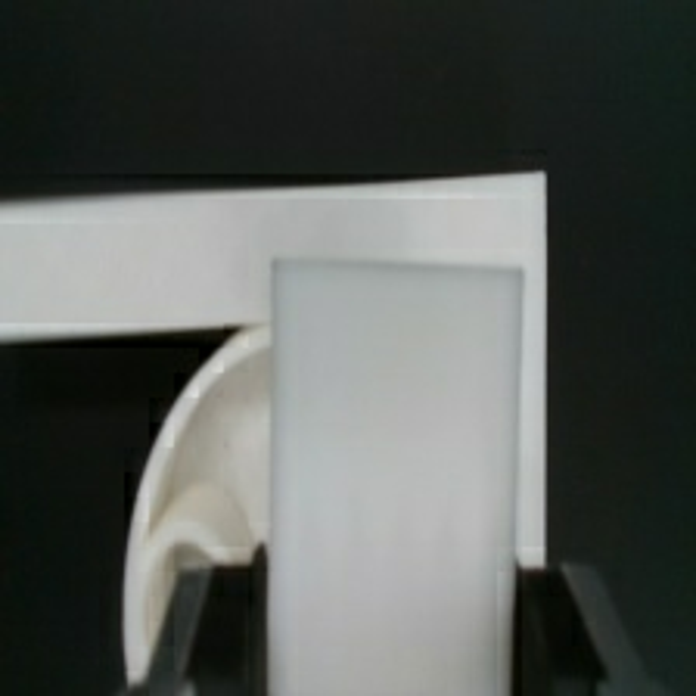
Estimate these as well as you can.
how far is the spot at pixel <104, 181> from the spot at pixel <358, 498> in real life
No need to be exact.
112 millimetres
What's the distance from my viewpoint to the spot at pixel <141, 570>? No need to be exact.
143 millimetres
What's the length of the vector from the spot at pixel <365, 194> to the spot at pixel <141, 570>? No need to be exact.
89 millimetres
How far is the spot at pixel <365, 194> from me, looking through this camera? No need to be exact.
133 millimetres
